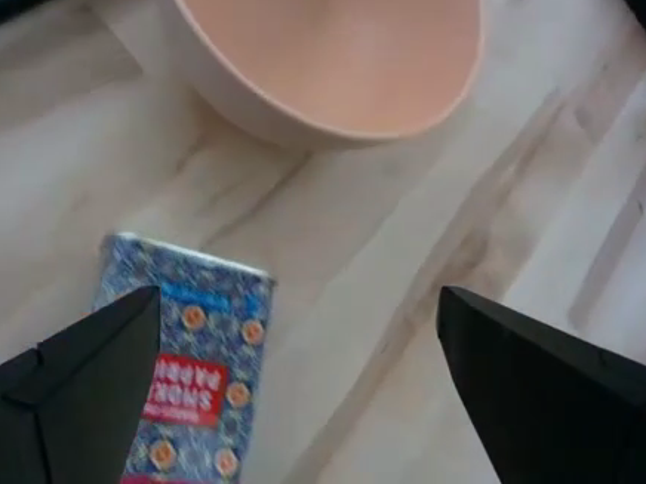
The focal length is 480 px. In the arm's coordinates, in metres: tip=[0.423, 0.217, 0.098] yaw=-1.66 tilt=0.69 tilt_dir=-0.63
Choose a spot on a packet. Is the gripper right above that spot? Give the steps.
Packet: pixel (185, 381)
Going straight down, the gripper lands at: (217, 315)
Error right in the image ≈ -0.010 m
Error up in the image ≈ -0.022 m
Image right, in the arm's axes = (cos(yaw), sin(yaw)) = (cos(-1.66), sin(-1.66)) = (-0.089, -0.996)
Image up, in the arm's axes = (-sin(yaw), cos(yaw)) = (0.996, -0.089)
Move = error right × image right + error up × image up = -0.010 × (-0.089, -0.996) + (-0.022) × (0.996, -0.089) = (-0.021, 0.012) m
New position = tip + move = (0.423, 0.217) + (-0.021, 0.012) = (0.402, 0.229) m
Distance to move = √((-0.021)² + 0.012²) = 0.024 m
Lined up (within 0.02 m)? 0.024 ≥ 0.02, so no
